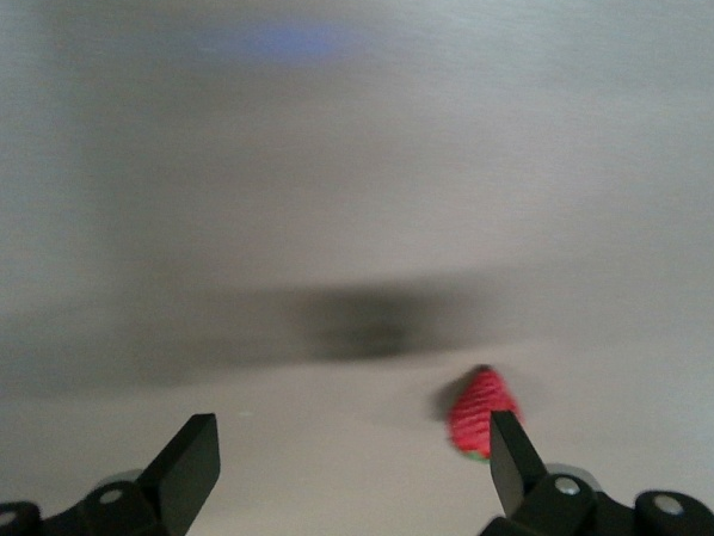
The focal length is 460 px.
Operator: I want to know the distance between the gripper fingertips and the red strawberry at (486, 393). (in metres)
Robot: 0.065
